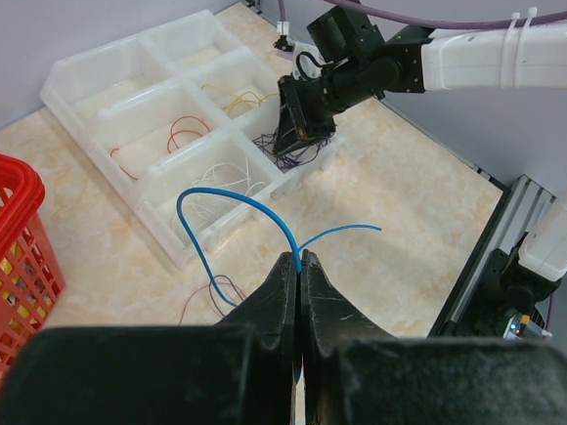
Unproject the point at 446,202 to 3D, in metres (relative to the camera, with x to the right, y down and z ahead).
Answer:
(0.306, -0.018, 0.706)

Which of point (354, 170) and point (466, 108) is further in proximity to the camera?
point (466, 108)

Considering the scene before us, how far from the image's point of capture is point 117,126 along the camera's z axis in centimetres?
58.0

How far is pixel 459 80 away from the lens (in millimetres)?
395

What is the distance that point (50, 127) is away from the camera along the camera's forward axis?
61.6cm

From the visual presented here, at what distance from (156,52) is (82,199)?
0.878 feet

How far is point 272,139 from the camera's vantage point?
65.0 centimetres

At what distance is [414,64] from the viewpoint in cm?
41.0

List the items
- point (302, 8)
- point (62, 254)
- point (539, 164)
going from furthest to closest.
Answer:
point (302, 8) > point (539, 164) > point (62, 254)

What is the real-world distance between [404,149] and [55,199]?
60.9 cm

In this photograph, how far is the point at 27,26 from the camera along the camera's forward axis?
0.551 metres

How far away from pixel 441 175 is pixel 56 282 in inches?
26.01

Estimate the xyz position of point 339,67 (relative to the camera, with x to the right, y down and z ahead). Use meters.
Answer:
(0.073, -0.187, 0.491)

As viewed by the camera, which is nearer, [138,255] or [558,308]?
[138,255]

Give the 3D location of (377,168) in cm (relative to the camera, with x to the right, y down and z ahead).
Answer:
(17.8, -8.3, 71.2)

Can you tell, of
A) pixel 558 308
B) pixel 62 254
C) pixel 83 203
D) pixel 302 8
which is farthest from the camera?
pixel 302 8

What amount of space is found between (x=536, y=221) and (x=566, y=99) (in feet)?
0.760

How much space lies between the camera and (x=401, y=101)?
84.4cm

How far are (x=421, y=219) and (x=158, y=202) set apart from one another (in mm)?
447

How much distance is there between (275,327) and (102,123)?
1.853 feet

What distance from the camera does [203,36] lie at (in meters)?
0.738

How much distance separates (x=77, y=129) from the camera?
0.578 m

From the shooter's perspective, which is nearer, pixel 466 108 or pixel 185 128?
pixel 185 128
